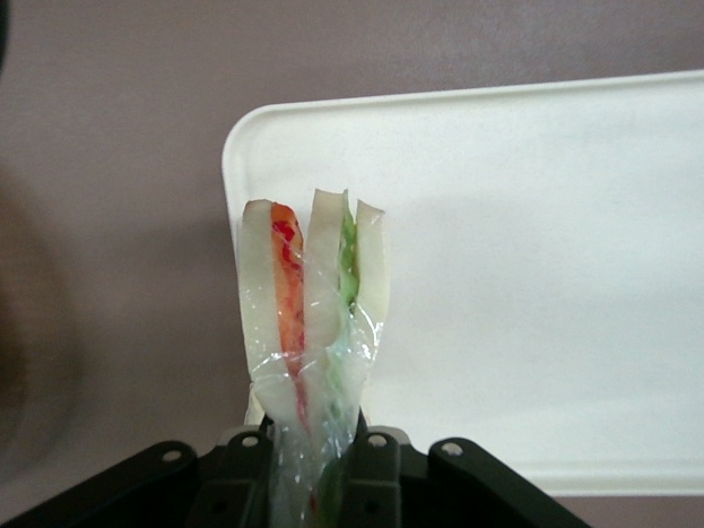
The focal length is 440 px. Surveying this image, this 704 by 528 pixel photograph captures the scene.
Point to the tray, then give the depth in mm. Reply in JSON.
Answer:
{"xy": [531, 250], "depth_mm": 262}

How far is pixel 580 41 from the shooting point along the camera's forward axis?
0.232m

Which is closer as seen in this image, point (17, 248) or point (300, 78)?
point (300, 78)

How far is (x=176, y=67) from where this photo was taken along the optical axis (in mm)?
250

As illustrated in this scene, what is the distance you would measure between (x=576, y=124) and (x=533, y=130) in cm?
2.3

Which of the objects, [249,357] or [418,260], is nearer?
[249,357]

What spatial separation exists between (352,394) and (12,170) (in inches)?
10.69

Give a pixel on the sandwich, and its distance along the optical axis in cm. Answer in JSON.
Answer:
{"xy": [314, 317], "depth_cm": 14.5}

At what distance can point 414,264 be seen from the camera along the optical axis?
0.269 metres

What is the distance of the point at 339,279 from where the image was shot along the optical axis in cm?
15.7

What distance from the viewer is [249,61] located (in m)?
0.247

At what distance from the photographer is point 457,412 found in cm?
29.4

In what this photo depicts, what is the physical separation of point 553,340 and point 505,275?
5.4 centimetres

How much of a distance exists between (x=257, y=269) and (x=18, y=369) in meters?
0.265

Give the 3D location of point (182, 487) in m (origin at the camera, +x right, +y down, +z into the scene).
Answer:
(-0.036, 0.047, 0.092)

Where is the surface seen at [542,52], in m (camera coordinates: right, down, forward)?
(0.103, -0.113, 0.234)

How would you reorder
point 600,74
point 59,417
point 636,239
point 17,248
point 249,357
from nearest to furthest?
point 249,357
point 600,74
point 636,239
point 17,248
point 59,417

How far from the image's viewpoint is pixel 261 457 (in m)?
0.113

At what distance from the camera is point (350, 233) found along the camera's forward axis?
0.175 metres
